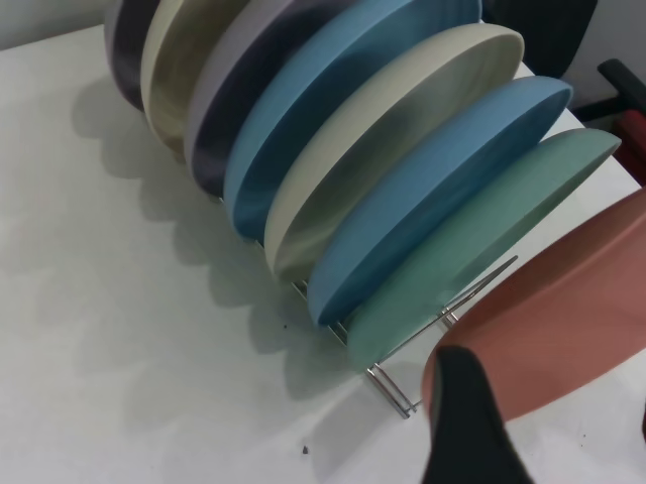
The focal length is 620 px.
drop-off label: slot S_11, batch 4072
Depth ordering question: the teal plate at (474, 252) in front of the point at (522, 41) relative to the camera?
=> yes
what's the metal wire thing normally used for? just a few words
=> holding dishes upright
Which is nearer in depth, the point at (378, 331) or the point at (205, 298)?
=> point at (378, 331)
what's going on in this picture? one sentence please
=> a row of colorful plates stands upright in a metal wire rack on a white surface, with a reddish one at the right near a dark gripper finger.
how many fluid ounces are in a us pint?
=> there are 16 us fluid ounces in a us pint.
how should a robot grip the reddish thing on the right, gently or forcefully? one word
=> gently
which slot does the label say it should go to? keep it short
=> slot S_11
